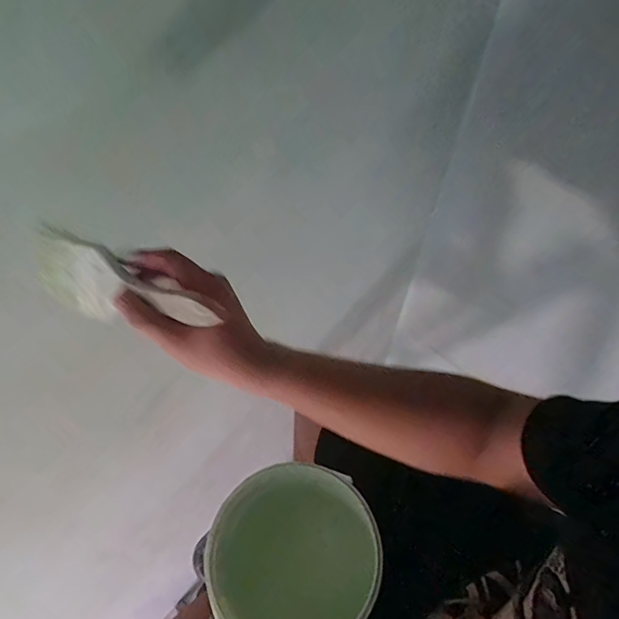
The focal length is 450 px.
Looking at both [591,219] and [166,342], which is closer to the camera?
[166,342]

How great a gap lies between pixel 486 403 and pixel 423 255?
125.7 centimetres

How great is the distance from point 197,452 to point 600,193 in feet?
3.587

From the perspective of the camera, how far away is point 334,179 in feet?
5.269

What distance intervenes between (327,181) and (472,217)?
0.550m

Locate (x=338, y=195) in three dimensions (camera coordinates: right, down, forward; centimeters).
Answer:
(10.5, -41.9, 165.6)

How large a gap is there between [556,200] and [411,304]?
0.776 meters

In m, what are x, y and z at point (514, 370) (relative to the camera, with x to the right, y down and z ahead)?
(0.788, 0.236, 1.732)

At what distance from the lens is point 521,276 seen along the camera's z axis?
141.3 cm

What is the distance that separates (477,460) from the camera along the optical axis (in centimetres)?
39.7

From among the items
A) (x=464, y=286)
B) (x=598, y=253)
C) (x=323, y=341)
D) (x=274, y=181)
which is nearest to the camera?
(x=598, y=253)

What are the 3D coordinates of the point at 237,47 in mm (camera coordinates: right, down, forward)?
(-240, -881, 1514)

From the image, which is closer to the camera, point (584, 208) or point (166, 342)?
point (166, 342)

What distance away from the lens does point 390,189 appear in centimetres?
148.3

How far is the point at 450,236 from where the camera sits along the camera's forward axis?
1462 mm

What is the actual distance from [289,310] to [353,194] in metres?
0.727

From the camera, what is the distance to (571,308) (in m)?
1.395

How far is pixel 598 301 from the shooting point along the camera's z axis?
1.310m

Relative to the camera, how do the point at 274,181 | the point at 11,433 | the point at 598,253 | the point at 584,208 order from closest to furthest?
the point at 11,433 < the point at 584,208 < the point at 598,253 < the point at 274,181

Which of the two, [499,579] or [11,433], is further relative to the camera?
[11,433]

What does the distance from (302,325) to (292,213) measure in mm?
586

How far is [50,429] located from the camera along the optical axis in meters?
0.846

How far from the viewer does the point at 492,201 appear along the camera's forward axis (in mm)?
1234
